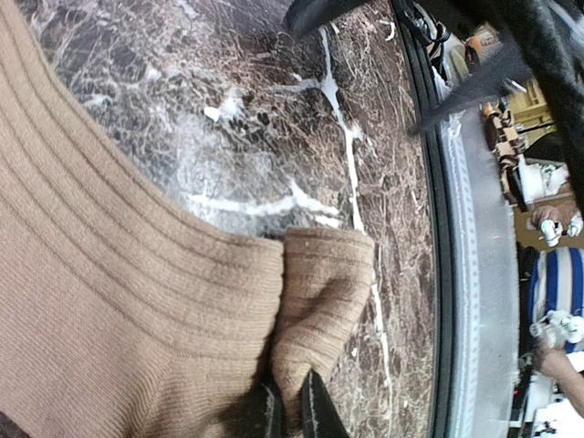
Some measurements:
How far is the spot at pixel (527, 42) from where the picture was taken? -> 7.3 cm
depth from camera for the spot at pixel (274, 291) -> 9.0 cm
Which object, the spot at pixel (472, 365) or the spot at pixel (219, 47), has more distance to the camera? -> the spot at pixel (472, 365)
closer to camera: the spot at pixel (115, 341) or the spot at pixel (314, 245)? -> the spot at pixel (115, 341)
